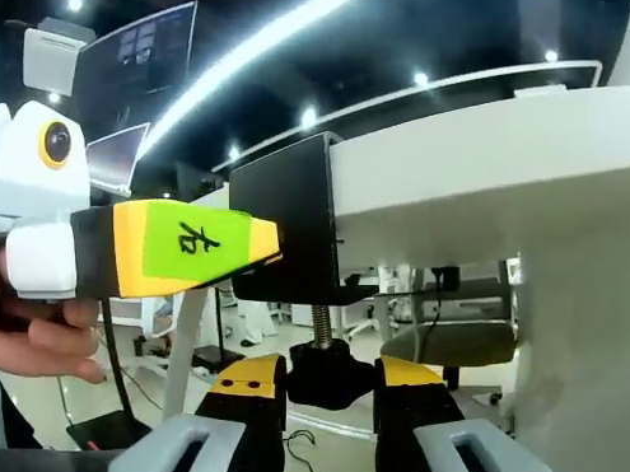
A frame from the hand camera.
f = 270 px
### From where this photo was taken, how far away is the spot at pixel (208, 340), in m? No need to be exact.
2.0m

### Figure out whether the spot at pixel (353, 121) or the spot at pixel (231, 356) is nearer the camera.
the spot at pixel (231, 356)

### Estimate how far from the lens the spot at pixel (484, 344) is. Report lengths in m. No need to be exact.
0.8m

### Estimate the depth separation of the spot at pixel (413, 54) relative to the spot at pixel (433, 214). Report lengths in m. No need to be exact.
2.3m

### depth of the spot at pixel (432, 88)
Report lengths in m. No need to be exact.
2.6m

